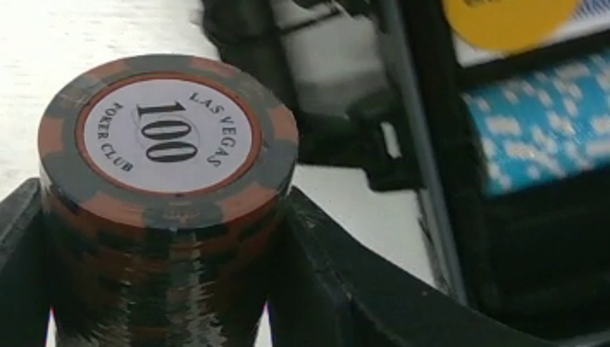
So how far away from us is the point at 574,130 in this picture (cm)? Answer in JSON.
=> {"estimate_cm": 27.6}
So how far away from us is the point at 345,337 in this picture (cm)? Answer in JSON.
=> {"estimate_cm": 8.4}
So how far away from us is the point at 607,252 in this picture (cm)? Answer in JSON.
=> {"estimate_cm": 32.4}
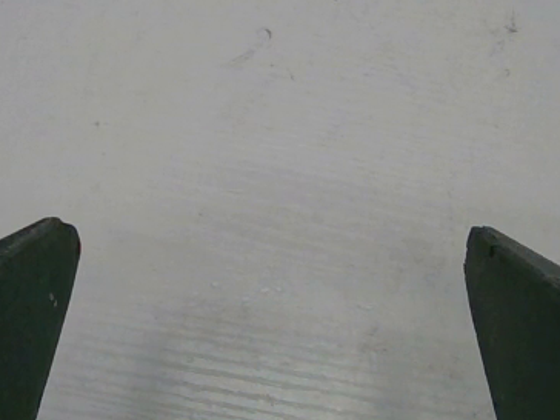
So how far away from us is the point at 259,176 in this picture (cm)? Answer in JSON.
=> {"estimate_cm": 23.3}
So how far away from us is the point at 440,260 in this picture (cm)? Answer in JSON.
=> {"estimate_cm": 22.0}
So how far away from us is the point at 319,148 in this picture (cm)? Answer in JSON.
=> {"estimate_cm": 23.7}
